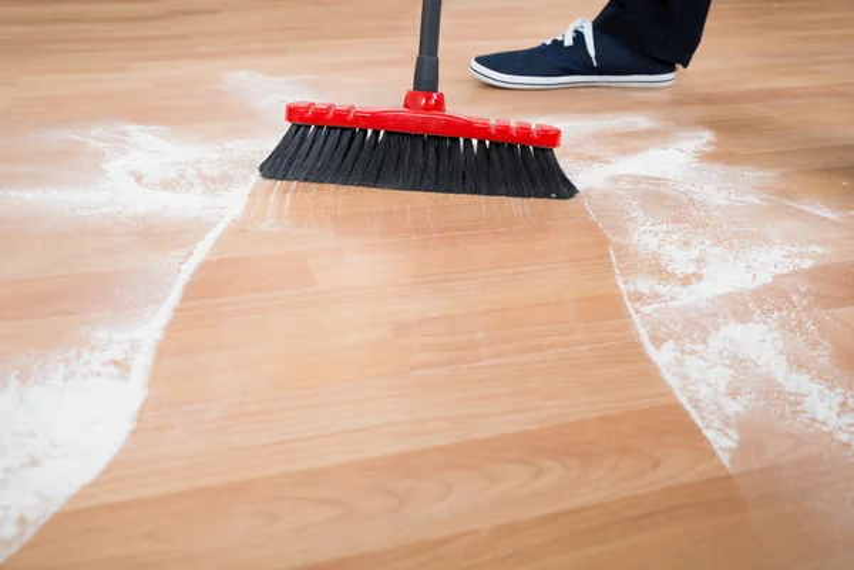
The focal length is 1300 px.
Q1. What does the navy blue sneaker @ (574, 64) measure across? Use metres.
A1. 0.09 m

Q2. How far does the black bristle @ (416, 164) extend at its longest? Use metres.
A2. 0.33 m

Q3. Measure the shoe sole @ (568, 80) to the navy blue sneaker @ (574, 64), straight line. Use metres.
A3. 0.02 m

